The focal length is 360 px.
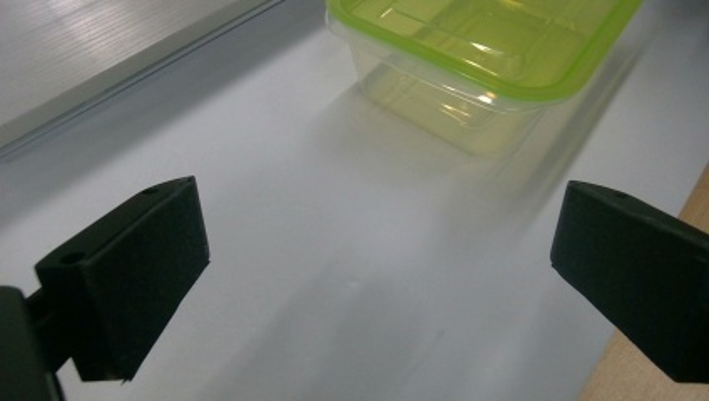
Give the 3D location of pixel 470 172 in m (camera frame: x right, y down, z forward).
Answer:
(0.054, -0.013, 0.169)

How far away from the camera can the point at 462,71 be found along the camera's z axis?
0.438 ft

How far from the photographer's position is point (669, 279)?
6.1 centimetres

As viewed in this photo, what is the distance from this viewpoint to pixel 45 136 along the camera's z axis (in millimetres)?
184

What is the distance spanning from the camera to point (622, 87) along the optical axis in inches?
7.75

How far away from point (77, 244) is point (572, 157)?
190 millimetres

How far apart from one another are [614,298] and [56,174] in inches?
8.70

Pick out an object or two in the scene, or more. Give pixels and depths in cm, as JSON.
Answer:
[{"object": "container", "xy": [487, 57], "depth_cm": 20.9}]

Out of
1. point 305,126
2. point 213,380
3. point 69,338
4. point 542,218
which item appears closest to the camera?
point 69,338

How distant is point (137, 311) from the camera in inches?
2.74

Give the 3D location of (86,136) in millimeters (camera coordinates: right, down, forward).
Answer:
(-138, -33, 185)

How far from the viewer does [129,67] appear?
0.641 feet

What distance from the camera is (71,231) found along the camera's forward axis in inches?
6.13

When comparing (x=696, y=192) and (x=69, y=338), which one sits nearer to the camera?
(x=69, y=338)

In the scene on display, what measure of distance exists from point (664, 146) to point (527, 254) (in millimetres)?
99

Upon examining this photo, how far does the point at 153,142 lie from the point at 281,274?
10.0 cm

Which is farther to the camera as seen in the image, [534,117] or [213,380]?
[534,117]

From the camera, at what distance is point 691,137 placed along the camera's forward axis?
177 millimetres
